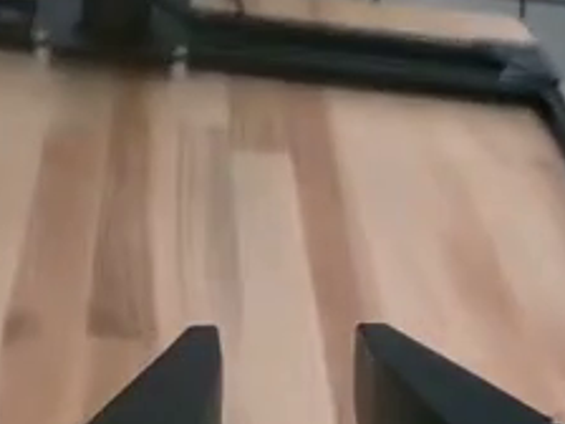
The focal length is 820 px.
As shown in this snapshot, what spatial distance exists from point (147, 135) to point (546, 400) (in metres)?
0.318

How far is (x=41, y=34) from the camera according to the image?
0.634 metres

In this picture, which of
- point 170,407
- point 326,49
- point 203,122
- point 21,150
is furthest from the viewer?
point 326,49

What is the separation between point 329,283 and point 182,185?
12.3cm

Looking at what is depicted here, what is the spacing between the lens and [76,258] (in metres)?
0.480

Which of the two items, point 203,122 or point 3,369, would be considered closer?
point 3,369

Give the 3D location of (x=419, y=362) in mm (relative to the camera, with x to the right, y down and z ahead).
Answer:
(15, 17, 94)

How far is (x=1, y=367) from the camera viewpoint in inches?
16.08

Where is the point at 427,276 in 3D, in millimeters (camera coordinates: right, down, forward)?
(91, 41, 533)

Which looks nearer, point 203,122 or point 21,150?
point 21,150

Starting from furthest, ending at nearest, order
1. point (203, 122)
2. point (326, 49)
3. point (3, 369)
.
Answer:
point (326, 49) → point (203, 122) → point (3, 369)

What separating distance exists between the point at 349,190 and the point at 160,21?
0.208 metres

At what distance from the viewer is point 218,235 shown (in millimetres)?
522

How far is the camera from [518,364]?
489mm

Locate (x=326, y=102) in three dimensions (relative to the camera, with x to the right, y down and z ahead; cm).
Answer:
(3.4, -9.0, 67.9)

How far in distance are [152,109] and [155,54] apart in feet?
0.229

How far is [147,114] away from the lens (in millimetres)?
614

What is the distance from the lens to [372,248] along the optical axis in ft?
1.788

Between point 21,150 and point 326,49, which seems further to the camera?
point 326,49

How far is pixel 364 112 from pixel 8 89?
0.283m

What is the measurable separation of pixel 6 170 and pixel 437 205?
301 millimetres

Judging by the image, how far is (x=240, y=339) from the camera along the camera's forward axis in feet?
1.506

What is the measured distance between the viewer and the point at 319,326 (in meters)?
0.479
